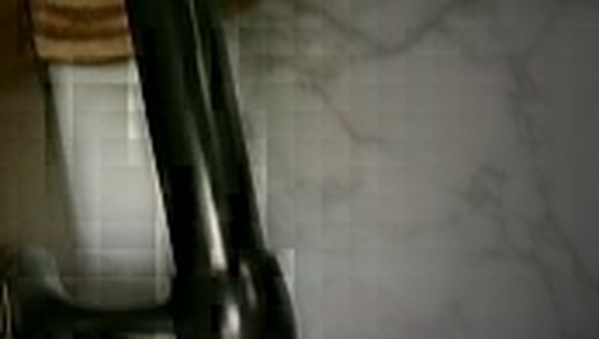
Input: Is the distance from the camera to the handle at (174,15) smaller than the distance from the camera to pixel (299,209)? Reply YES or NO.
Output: YES.
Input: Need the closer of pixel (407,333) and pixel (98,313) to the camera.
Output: Pixel (98,313).
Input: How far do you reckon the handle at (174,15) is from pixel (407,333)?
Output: About 5.3 in.
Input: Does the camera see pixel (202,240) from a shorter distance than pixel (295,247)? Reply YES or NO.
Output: YES.
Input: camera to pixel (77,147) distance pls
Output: About 12.9 in.
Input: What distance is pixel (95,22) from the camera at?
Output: About 12.3 in.
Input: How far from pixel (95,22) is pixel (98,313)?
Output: About 4.1 in.
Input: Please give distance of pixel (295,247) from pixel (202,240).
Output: About 3.5 in.
